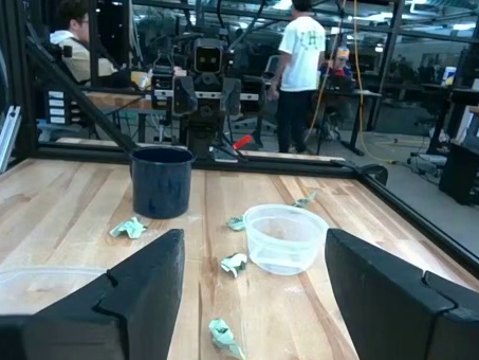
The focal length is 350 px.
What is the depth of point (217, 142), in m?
0.764
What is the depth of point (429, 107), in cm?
391.6
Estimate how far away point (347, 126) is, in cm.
385.7
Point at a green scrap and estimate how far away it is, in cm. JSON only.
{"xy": [222, 334], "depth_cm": 32.0}
